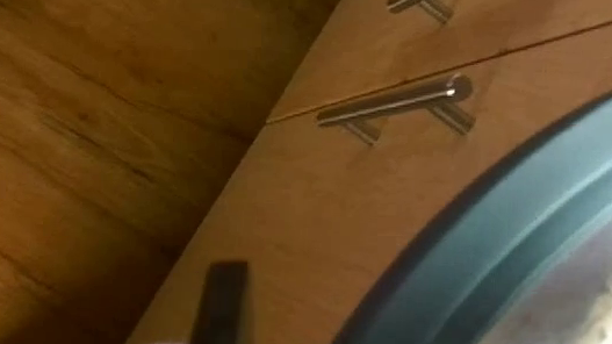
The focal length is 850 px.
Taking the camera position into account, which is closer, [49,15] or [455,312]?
[455,312]

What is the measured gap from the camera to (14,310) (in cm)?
98.8

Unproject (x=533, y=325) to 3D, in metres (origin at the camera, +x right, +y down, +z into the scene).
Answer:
(0.046, 0.031, 0.169)

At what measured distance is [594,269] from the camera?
170 mm

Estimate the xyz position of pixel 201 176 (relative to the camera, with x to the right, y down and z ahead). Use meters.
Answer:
(-0.125, 0.005, 1.026)

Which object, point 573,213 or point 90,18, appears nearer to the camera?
point 573,213

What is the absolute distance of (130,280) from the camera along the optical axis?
40.08 inches

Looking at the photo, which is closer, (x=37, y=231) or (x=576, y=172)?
(x=576, y=172)

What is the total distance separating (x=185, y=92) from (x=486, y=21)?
0.619m

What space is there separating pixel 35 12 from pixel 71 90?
0.094 meters

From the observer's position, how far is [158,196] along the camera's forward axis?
1.015 meters

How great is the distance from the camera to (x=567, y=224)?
154 millimetres

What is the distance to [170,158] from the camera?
101.7cm

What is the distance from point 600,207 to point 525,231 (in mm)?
15

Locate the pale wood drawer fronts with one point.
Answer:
(554,67)

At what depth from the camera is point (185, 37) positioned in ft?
3.338

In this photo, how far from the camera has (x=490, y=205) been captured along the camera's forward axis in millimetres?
154
